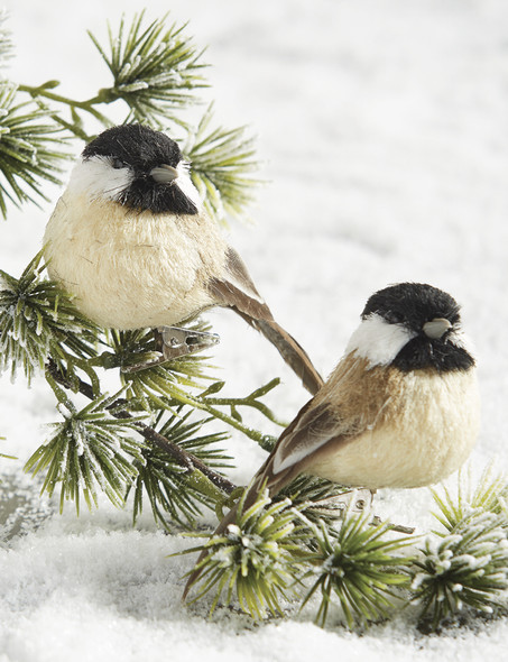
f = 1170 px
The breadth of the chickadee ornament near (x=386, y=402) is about 2.0 inches.
